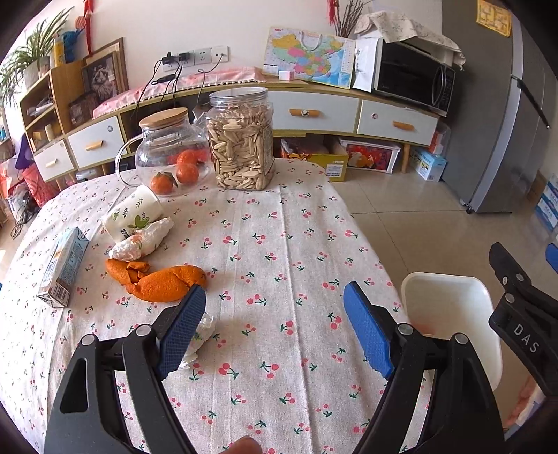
Q: Which is further into the scene, the spot at pixel <246, 243> or the spot at pixel <332, 313>?
A: spot at pixel <246, 243>
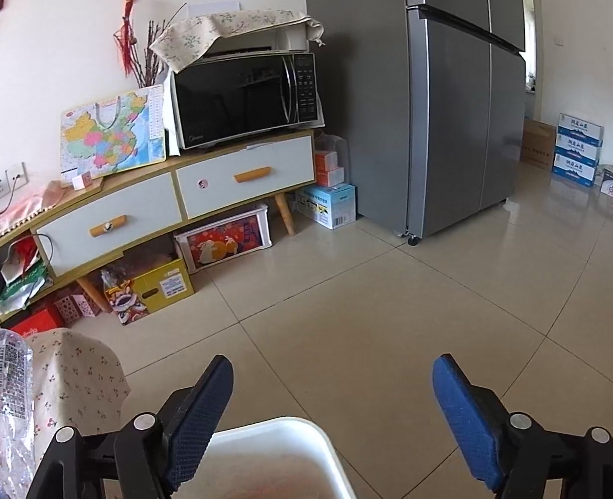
Q: Which is further into the scene, the spot at pixel <325, 285> or the spot at pixel <428, 358>?
A: spot at pixel <325, 285>
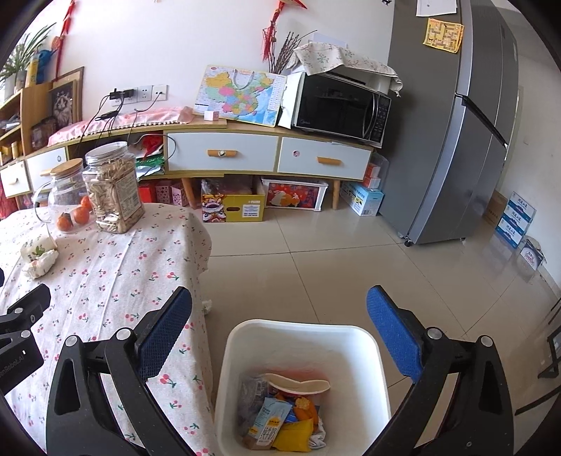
Q: Which is further into the scene, the spot at pixel <237, 310> or the spot at pixel <318, 326>?
A: spot at pixel <237, 310>
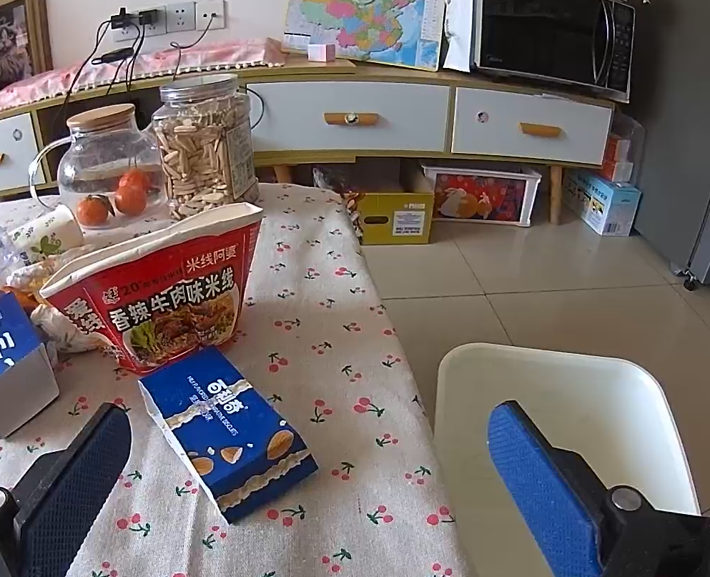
Q: Which is further into the scene, the spot at pixel <385, 120> or the spot at pixel <355, 253>?
A: spot at pixel <385, 120>
